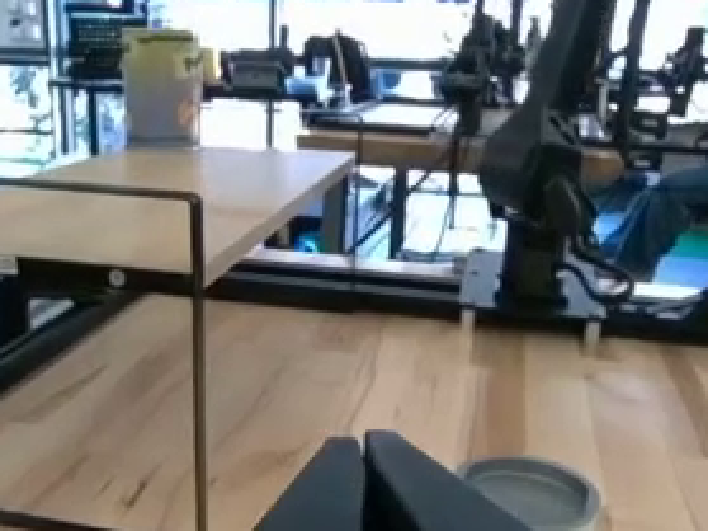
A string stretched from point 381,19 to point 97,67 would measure 1.326 meters.
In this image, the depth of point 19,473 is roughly 0.464 meters.
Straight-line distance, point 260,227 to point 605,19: 0.400 meters.
